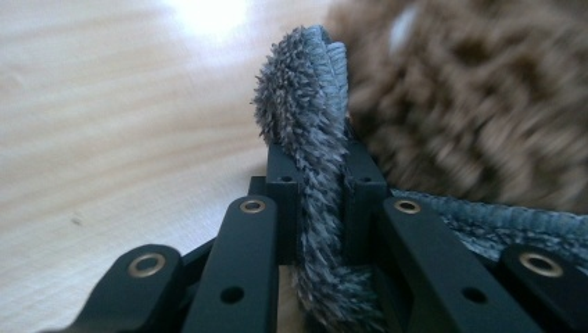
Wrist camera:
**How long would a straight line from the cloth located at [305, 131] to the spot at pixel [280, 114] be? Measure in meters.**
About 0.014 meters

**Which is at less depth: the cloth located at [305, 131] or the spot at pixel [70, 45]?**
The cloth located at [305, 131]

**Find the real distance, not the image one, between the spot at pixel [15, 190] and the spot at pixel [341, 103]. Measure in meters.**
About 0.148 meters

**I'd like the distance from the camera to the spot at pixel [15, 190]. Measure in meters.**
About 0.134 meters

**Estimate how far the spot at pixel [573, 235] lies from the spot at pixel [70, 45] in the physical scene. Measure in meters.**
About 0.247 meters

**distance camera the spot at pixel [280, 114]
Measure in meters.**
About 0.105 meters

